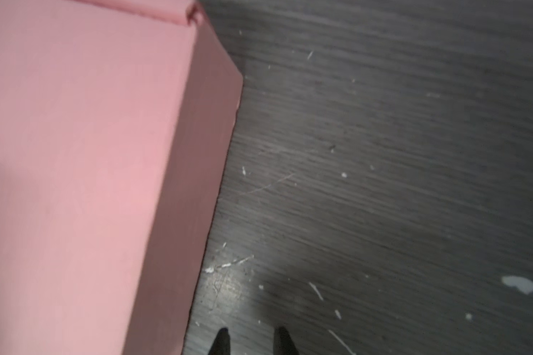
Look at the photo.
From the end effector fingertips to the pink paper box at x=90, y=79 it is 0.104 metres.
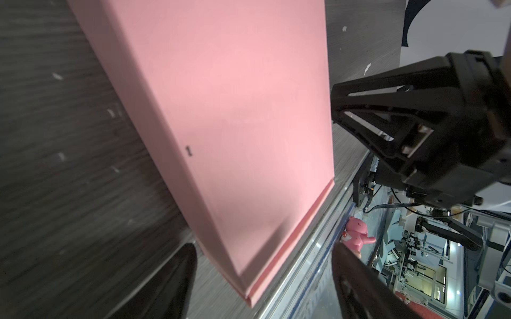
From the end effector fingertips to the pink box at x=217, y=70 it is 0.085 metres.
